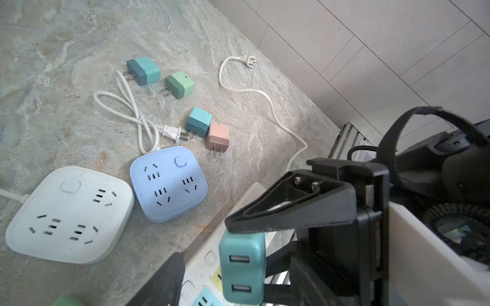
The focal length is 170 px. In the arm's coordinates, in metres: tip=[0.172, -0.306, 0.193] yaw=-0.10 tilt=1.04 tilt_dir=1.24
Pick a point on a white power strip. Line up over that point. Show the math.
White power strip: pixel (69, 222)
Spot straight below the gripper: (228, 262)
Offset right in the picture ≈ -0.142 m
Offset up in the picture ≈ 0.042 m
Picture right, in the arm's axes = (cos(yaw), sin(yaw)) = (cos(-0.10), sin(-0.10)) = (0.995, -0.100)
Picture up, in the arm's axes = (-sin(yaw), cos(yaw)) = (0.100, 0.995)
Move = offset right × picture right + offset up × picture up = -0.142 × (0.995, -0.100) + 0.042 × (0.100, 0.995) = (-0.137, 0.056) m
Target = tip + move = (0.172, -0.306) + (-0.137, 0.056) = (0.035, -0.250) m
Distance to move = √((-0.137)² + 0.056²) = 0.148 m
Already lined up (within 0.02 m)? 0.148 ≥ 0.02, so no
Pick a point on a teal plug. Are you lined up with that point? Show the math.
Teal plug: pixel (242, 247)
Spot straight below the gripper: (228, 262)
Offset right in the picture ≈ 0.005 m
Offset up in the picture ≈ 0.007 m
Picture right, in the arm's axes = (cos(yaw), sin(yaw)) = (cos(-0.10), sin(-0.10)) = (0.995, -0.100)
Picture up, in the arm's axes = (-sin(yaw), cos(yaw)) = (0.100, 0.995)
Move = offset right × picture right + offset up × picture up = 0.005 × (0.995, -0.100) + 0.007 × (0.100, 0.995) = (0.006, 0.006) m
Target = tip + move = (0.172, -0.306) + (0.006, 0.006) = (0.178, -0.300) m
Distance to move = √(0.006² + 0.006²) = 0.008 m
Lined up (within 0.02 m)? 0.008 < 0.02, so yes
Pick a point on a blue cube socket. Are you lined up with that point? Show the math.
Blue cube socket: pixel (142, 67)
Spot straight below the gripper: (228, 262)
Offset right in the picture ≈ -0.132 m
Offset up in the picture ≈ 0.312 m
Picture right, in the arm's axes = (cos(yaw), sin(yaw)) = (cos(-0.10), sin(-0.10)) = (0.995, -0.100)
Picture up, in the arm's axes = (-sin(yaw), cos(yaw)) = (0.100, 0.995)
Move = offset right × picture right + offset up × picture up = -0.132 × (0.995, -0.100) + 0.312 × (0.100, 0.995) = (-0.100, 0.324) m
Target = tip + move = (0.172, -0.306) + (-0.100, 0.324) = (0.072, 0.018) m
Distance to move = √((-0.100)² + 0.324²) = 0.339 m
Lined up (within 0.02 m)? 0.339 ≥ 0.02, so no
